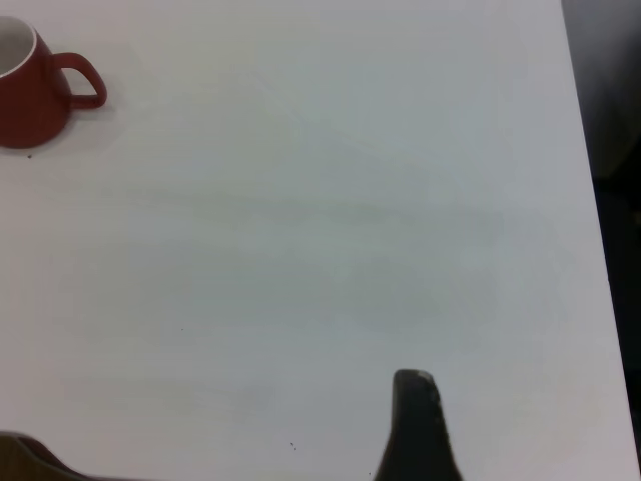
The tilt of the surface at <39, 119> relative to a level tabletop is 87°.
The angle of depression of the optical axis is 62°.
